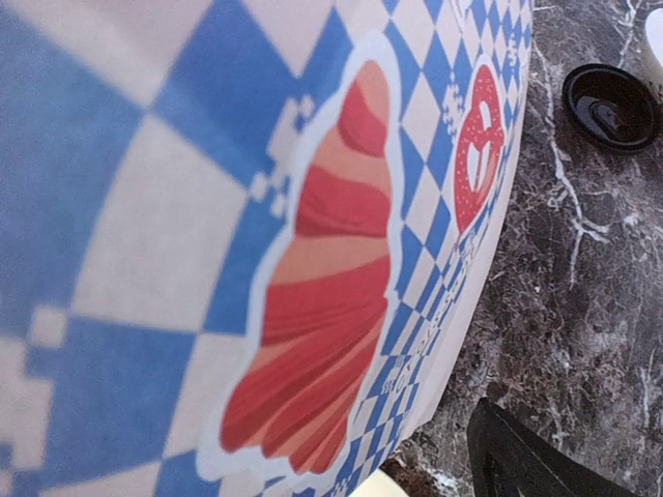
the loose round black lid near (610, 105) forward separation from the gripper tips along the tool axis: 184 millimetres
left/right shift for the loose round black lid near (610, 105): right: 243 millimetres
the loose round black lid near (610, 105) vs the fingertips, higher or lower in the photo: higher
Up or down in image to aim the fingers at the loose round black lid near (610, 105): up
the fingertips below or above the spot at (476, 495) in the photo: above
